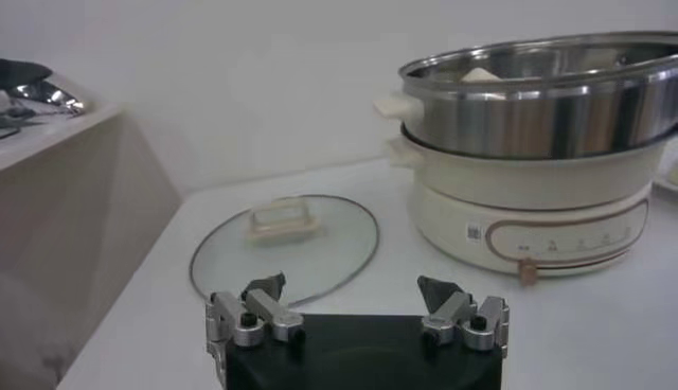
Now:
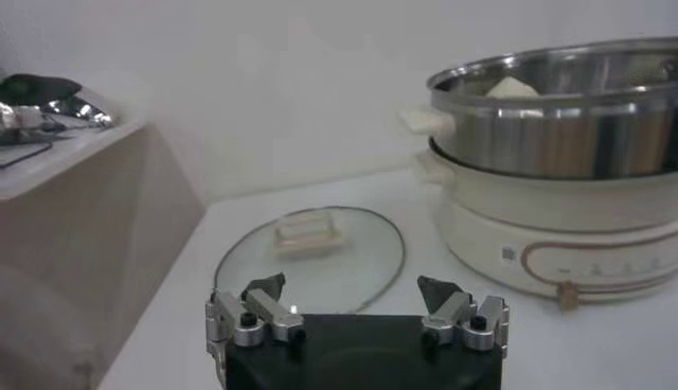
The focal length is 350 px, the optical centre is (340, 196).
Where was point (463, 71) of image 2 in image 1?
[434, 62]
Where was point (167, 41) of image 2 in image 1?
[142, 28]
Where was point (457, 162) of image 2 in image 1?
[426, 146]
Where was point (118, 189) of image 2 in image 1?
[90, 178]
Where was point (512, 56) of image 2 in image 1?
[480, 48]
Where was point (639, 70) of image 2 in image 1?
[595, 62]
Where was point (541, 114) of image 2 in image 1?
[504, 97]
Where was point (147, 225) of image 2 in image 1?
[121, 216]
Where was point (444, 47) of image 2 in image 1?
[418, 40]
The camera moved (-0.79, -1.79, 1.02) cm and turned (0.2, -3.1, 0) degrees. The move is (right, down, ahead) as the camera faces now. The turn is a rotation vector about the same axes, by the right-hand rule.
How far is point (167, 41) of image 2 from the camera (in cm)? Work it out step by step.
Match in image 1: (142, 28)
Lens distortion: small
Corrected for the turn = (142, 28) rotated by (-0.2, 3.1, 0) degrees = (167, 34)
Disparity in y = 34 − 41 = -7 px, too small to triangulate
Depth ≈ 61.8 cm
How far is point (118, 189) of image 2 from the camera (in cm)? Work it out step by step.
Match in image 1: (90, 178)
Lens distortion: small
Corrected for the turn = (90, 178) rotated by (-0.2, 3.1, 0) degrees = (118, 180)
Disparity in y = 180 − 189 = -9 px, too small to triangulate
Depth ≈ 74.0 cm
